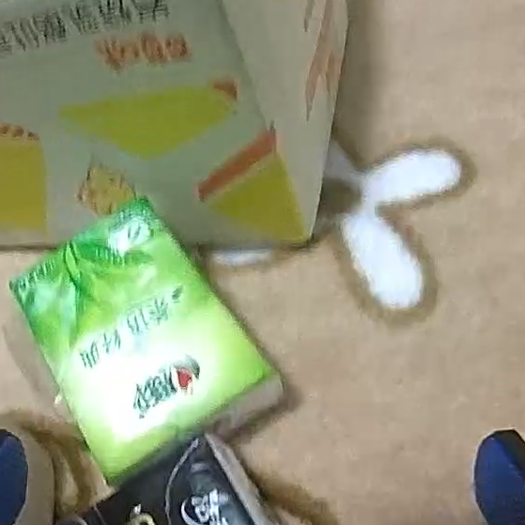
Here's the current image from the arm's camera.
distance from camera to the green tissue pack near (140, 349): 6 inches
